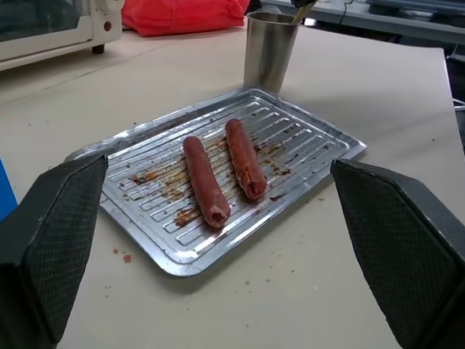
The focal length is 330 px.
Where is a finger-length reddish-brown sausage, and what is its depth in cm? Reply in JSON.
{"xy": [215, 207], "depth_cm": 21.4}
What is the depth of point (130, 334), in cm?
15.5
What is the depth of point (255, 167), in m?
0.249
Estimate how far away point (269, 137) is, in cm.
31.2
